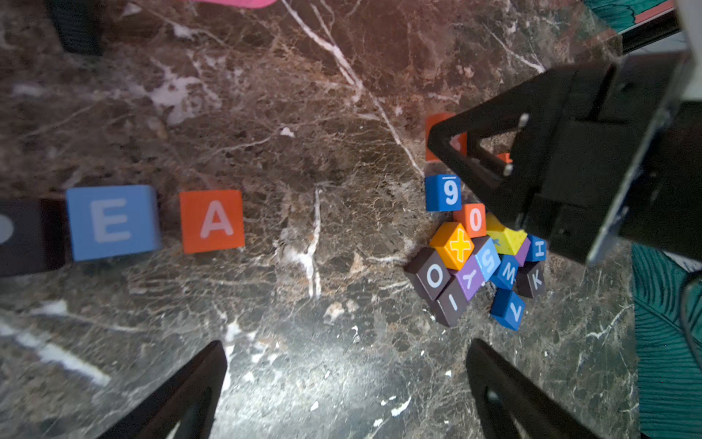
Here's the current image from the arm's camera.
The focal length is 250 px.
Can you see if the blue block near column 113, row 214 is left of the fingertips? Return JSON.
Answer:
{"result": true}
Am I supposed to move up or down in my camera frame to point at the blue block near column 113, row 214? Return JSON.
Answer:
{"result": "up"}
